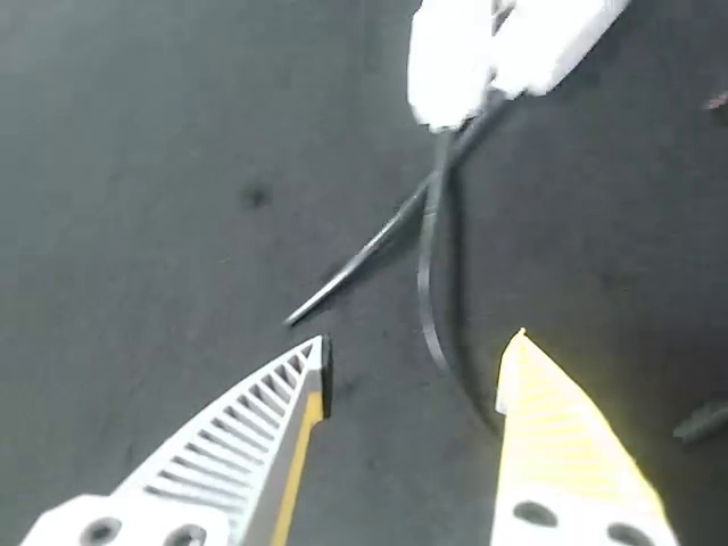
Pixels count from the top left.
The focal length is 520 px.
**I need to know: is the spot at pixel (647, 514) nearer the camera than the spot at pixel (101, 269) is? (yes/no)**
Yes.

**In terms of distance to the camera, which is greater: the spot at pixel (405, 123) or the spot at pixel (39, 358)? Reply in plain English.**
I'd go with the spot at pixel (39, 358).

**Estimate the distance between the camera and the spot at pixel (243, 270). Roughly is fine. Reply in plain English.**
I'd estimate 22cm.

**Guess how far the spot at pixel (66, 141) is from the lens. Roughly is fine. Reply in plain English.**
Somewhere near 29cm.

**Estimate depth: the spot at pixel (91, 491). Roughly is fine. Reply in plain English.**
Close to 22cm.

**Could you work out the distance between the spot at pixel (647, 514) and the spot at pixel (39, 358)? Roughly is fine. Reply in plain English.**
26cm

**Distance, the spot at pixel (101, 269) to the spot at pixel (66, 141)? Roughly is fine. Reply in plain English.**
The distance is about 9cm.

**How far would I have to move to get from the spot at pixel (91, 491) to the spot at pixel (243, 270) in a straight line? Roughly is fine. Reply in plain English.**
The distance is about 11cm.

